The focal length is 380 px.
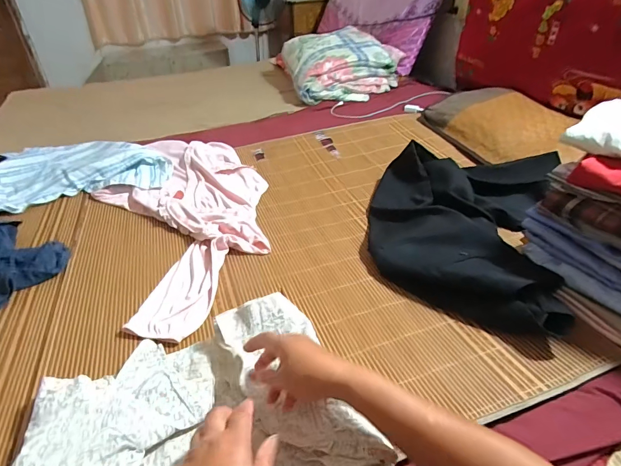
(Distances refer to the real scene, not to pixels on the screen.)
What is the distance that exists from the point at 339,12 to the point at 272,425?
2.225 meters

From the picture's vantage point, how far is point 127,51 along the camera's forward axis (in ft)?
7.656

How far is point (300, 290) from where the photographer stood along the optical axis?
683 mm

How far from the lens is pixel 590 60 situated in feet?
3.554

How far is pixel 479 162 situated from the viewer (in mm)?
1062

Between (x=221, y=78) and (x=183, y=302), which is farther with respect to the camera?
(x=221, y=78)

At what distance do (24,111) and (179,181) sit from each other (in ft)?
2.622

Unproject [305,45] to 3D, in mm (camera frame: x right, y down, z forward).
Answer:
(-25, -786, 1576)

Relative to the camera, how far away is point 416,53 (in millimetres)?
1660

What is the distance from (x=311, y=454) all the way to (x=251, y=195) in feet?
2.116

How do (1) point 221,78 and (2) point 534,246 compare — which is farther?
(1) point 221,78

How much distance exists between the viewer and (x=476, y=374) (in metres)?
0.538

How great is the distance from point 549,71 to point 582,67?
9.1 centimetres

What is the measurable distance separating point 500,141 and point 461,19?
2.620ft

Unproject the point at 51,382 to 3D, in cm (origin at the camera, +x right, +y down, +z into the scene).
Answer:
(-33.6, 19.3, 46.8)

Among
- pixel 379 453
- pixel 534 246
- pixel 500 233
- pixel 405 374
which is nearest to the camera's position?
pixel 379 453

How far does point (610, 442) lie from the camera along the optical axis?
0.465 meters

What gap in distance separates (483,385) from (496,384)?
0.055ft

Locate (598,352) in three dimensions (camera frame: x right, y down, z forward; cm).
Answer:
(41.4, 17.2, 56.6)

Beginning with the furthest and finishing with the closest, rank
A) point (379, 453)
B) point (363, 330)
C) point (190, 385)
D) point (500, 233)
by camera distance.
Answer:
1. point (500, 233)
2. point (363, 330)
3. point (190, 385)
4. point (379, 453)

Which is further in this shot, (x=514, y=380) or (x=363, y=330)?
(x=363, y=330)

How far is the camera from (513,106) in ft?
3.810

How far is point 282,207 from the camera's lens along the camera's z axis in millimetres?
918
